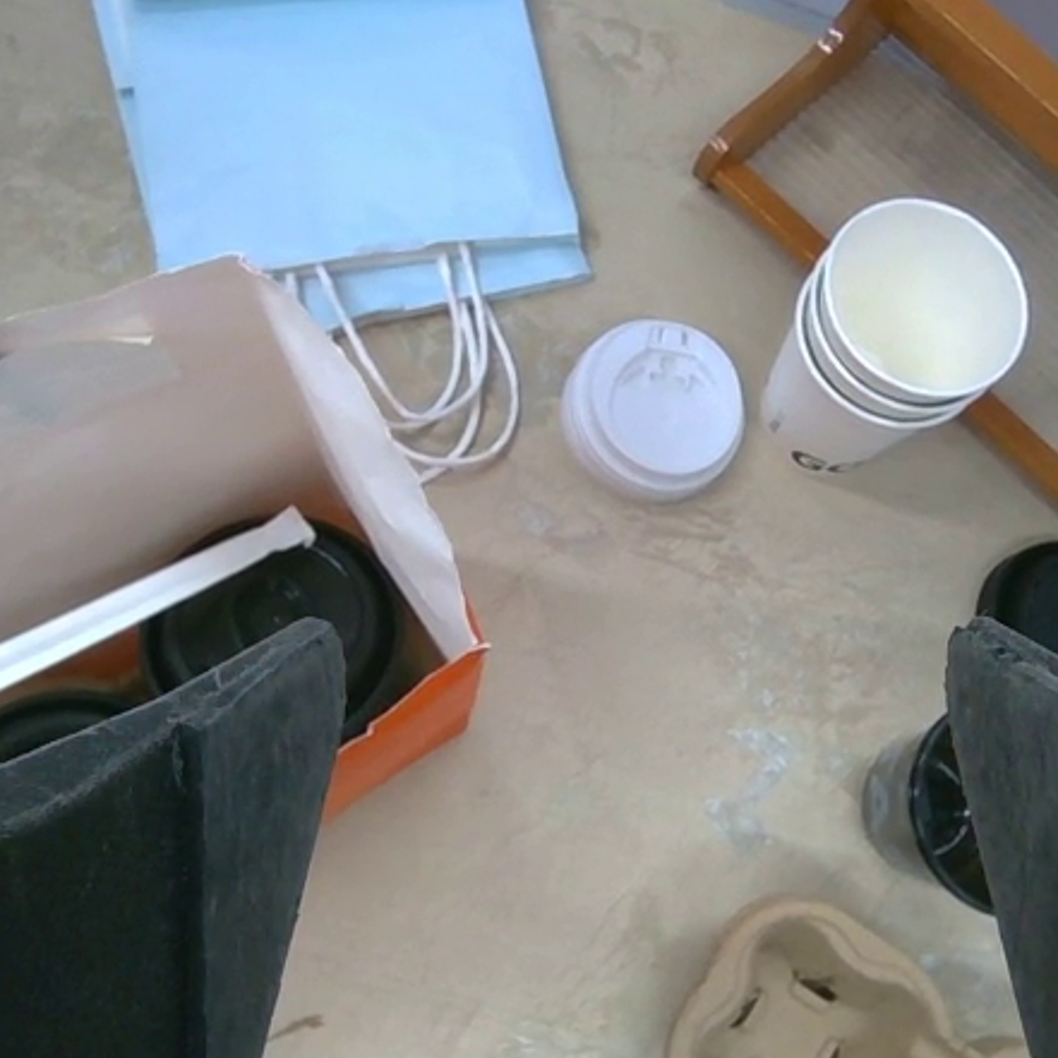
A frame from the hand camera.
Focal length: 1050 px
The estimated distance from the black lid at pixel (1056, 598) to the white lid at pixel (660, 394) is 22.3 cm.
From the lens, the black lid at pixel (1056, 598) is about 52.3 cm away.
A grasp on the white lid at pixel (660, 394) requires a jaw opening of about 8.0 cm.
